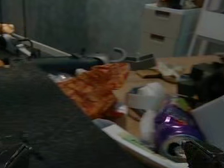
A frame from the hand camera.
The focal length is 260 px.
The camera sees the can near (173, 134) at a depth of 34.5 cm.
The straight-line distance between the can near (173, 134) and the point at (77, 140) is 16.1 cm.
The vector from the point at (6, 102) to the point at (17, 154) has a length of 13.3 cm.
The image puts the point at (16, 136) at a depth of 18.4 cm.
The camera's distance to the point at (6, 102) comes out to 20.8 cm.
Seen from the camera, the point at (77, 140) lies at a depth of 23.0 cm.
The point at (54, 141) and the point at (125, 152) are 8.6 cm apart.
